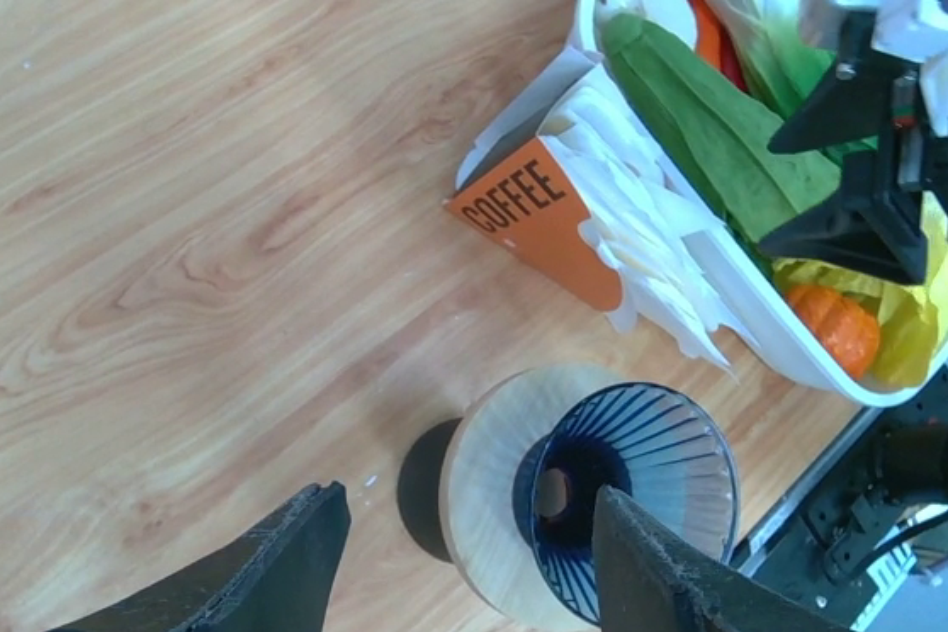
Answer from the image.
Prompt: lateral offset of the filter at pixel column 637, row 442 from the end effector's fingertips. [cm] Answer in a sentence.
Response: The lateral shift required before the jaws line up with the filter at pixel column 637, row 442 is 7.4cm right.

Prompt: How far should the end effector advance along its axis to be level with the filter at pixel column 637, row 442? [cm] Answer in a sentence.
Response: The forward distance from the fingertips along the gripper's axis to the filter at pixel column 637, row 442 is 11.1cm.

